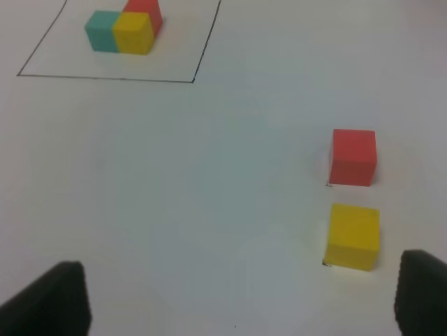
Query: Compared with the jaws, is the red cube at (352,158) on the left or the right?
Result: Right.
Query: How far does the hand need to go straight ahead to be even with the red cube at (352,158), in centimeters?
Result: 27.4 centimeters.
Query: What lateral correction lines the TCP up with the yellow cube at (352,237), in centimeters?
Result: Right: 11.0 centimeters.
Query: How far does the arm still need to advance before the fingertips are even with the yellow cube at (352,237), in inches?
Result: 7.9 inches.
